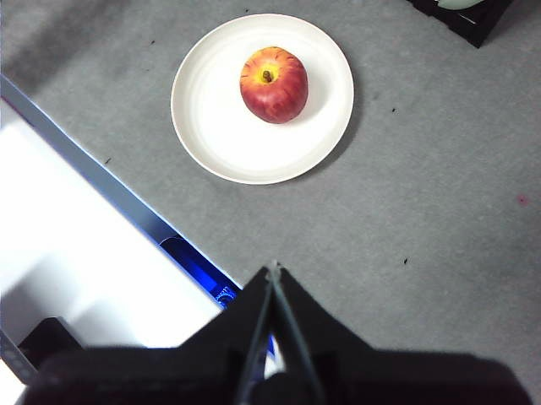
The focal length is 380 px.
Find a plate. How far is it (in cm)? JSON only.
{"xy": [241, 148], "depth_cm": 42.5}
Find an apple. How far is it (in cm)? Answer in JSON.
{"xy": [273, 75], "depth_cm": 37.7}
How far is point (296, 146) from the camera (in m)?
0.418
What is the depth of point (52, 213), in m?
0.429
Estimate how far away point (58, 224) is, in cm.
42.6
